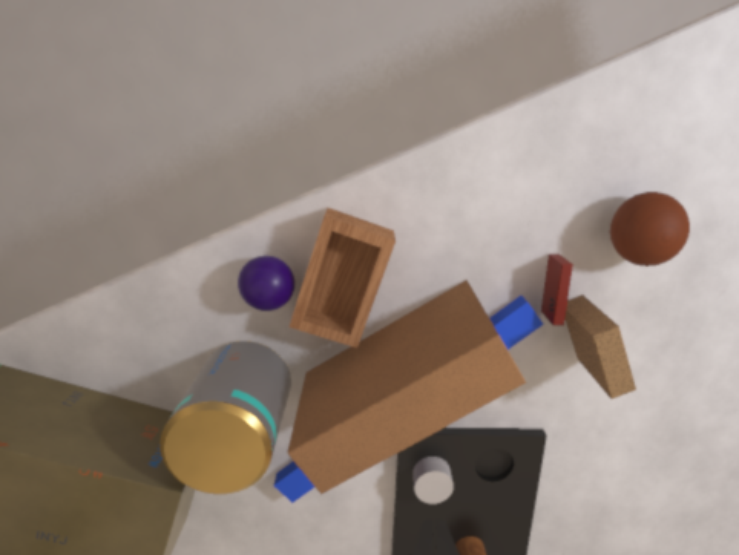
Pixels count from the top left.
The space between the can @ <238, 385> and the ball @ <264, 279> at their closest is 4 centimeters.
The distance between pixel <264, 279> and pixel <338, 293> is 6 centimeters.
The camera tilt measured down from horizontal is 74 deg.
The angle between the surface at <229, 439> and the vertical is 90 deg.
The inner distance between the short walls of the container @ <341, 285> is 7 centimeters.
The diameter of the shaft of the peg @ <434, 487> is 3 centimeters.
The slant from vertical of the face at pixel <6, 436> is 0 deg.
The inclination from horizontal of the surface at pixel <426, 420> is 0 deg.
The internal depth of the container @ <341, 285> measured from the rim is 3 centimeters.
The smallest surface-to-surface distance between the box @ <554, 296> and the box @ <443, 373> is 4 centimeters.
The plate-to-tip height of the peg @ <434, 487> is 2 centimeters.
